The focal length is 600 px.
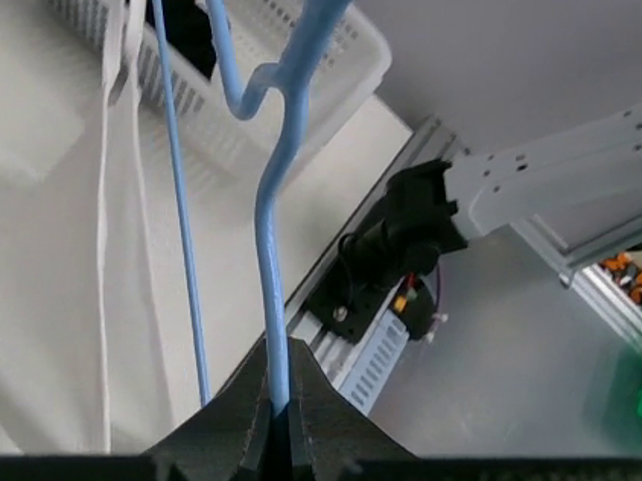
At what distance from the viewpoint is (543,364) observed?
759 mm

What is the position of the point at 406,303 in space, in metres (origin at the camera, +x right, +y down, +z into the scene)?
(0.096, 0.072, 0.677)

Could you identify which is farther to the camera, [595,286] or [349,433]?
[595,286]

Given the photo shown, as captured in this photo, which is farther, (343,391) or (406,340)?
(406,340)

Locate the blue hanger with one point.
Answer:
(271,256)

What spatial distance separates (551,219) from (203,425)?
2.851 ft

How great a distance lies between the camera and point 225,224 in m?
0.593

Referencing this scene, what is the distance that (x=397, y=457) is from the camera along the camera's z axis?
75mm

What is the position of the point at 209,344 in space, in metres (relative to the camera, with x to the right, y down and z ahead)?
(-0.100, 0.093, 0.524)

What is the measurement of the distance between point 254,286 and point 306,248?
0.277 feet

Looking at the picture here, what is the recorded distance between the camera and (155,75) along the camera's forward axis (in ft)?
1.817

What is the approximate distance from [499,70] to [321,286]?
400 mm

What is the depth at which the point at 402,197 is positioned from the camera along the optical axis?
570 millimetres

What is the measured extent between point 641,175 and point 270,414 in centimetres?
46.6

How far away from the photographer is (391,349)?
0.635 m

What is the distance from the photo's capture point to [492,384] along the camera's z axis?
69.3 centimetres

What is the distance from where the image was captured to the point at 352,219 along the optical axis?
695mm

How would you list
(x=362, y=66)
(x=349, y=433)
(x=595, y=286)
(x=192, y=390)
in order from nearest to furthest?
1. (x=349, y=433)
2. (x=192, y=390)
3. (x=362, y=66)
4. (x=595, y=286)
